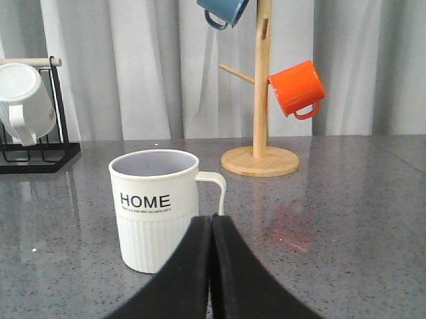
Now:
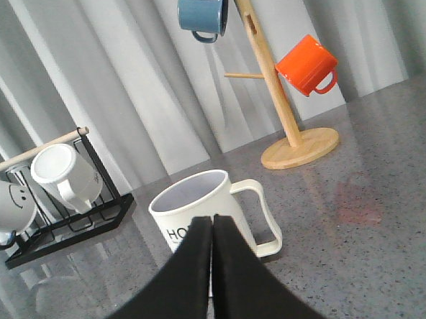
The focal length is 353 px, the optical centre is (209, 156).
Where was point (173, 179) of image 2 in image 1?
[126, 146]
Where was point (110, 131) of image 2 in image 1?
[80, 74]
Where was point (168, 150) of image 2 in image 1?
[133, 115]
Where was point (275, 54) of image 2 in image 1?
[269, 66]
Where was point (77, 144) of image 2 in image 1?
[43, 72]
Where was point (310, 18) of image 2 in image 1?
[312, 46]
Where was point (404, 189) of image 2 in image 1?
[344, 230]
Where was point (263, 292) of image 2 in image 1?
on the gripper
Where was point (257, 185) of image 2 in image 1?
[223, 181]
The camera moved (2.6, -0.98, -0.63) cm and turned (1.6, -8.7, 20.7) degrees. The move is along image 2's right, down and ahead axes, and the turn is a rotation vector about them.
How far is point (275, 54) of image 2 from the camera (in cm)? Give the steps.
In image 1: (269, 66)
Lens distortion: small
Without the rotation = (269, 66) rotated by (-1.6, 8.7, -20.7) degrees = (289, 48)
Disparity in x = 289 − 275 = 14 px
Pixels from centre = 289 − 209 = 80 px
Depth = (focal length × move right − pixels from centre × move ahead) ÷ disparity = (353 × 2.6 − 80 × (-0.63)) ÷ 14 = (917.8 − (-50.4)) ÷ 14 = 968.2 ÷ 14 = 69.2 cm
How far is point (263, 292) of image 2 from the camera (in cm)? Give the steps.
In image 1: it moves with the camera, so can't triangulate
Depth ≈ 7.1 cm
